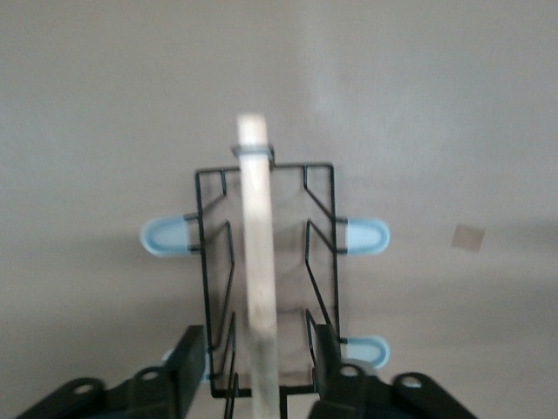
the black cup holder at (336, 288) z distance from camera ... 33.8 centimeters
pixel (480, 167) range from camera ... 33.2 centimeters
depth at pixel (244, 374) ... 34.5 centimeters
